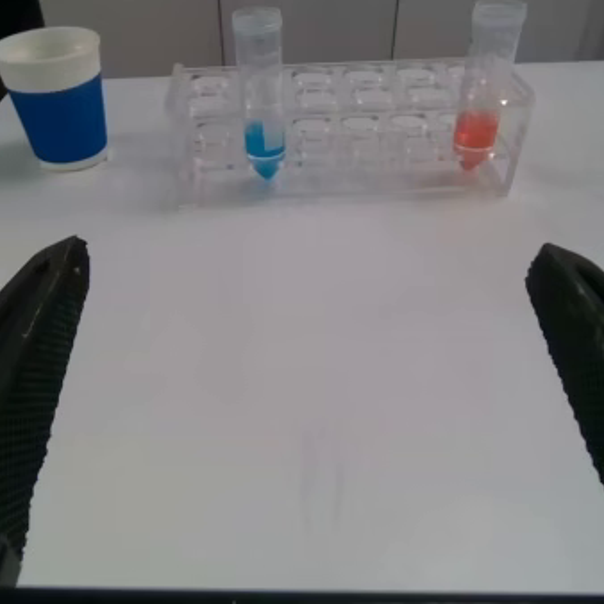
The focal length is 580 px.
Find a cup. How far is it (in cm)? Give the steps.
Position in the image: (52, 92)
Edge pixels: (43, 29), (54, 168)
Apparent size = √((54 - 43)² + (168 - 29)²) = 139 px
Physical size ≈ 10.7 cm
Depth = focal length × physical size / apparent size = 580 × 10.7 / 139 = 44.6 cm
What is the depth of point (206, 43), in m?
1.32
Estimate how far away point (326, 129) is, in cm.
39.2
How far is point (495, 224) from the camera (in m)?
0.39
